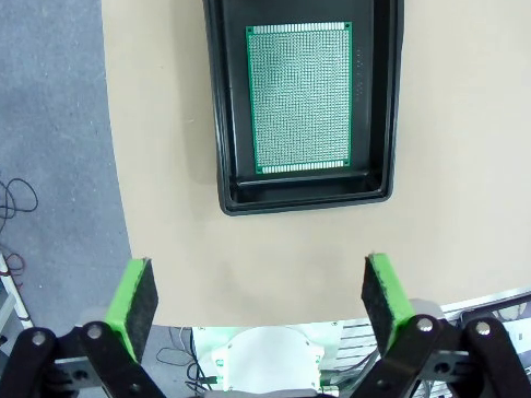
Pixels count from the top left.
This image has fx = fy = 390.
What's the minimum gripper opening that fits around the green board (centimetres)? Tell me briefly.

About 7.9 cm, judging by the image.

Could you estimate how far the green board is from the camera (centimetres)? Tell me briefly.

Approximately 30.1 cm.

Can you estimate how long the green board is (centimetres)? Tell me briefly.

11.8 cm or so.

